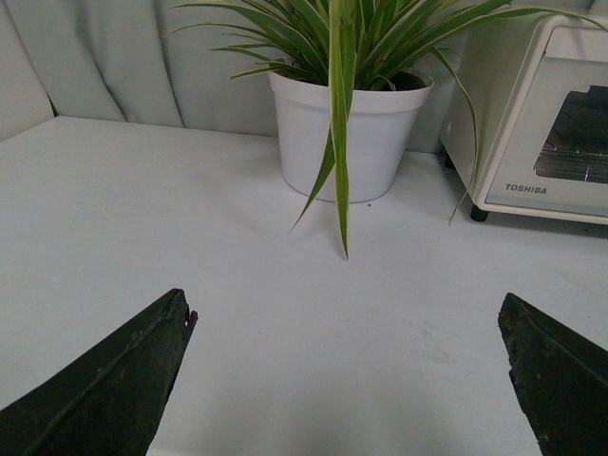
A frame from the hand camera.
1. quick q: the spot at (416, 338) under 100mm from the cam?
No
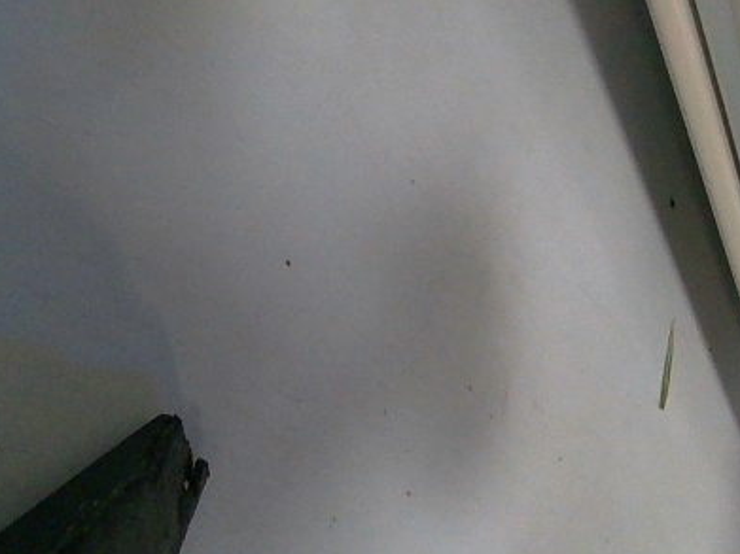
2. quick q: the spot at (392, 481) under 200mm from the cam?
Yes
